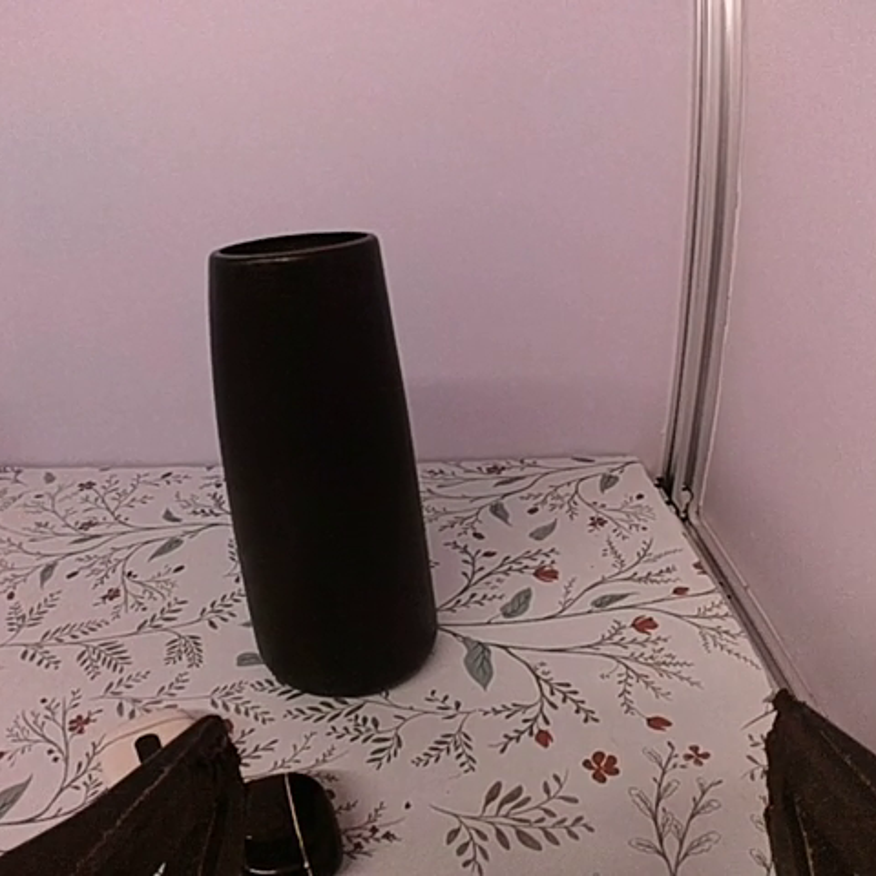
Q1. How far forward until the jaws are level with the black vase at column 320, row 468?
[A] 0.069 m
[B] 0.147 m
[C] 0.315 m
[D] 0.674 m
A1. B

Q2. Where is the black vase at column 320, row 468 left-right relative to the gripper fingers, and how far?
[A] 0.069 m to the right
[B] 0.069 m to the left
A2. B

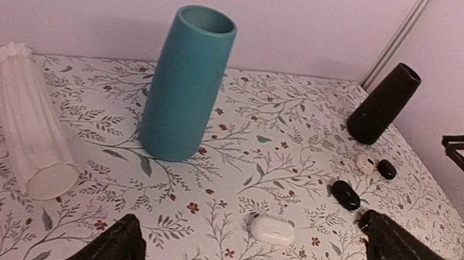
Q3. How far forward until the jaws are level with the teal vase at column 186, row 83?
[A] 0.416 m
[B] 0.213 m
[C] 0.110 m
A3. B

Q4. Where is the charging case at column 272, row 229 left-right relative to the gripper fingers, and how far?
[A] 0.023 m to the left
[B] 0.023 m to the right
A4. B

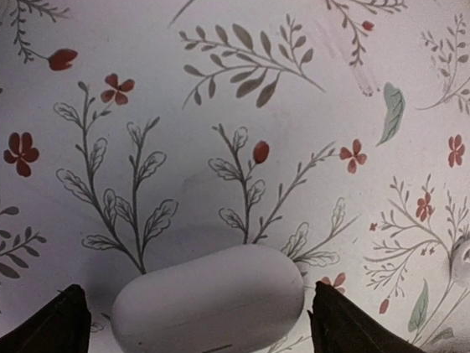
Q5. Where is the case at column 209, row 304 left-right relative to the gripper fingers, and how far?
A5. 0.003 m to the right

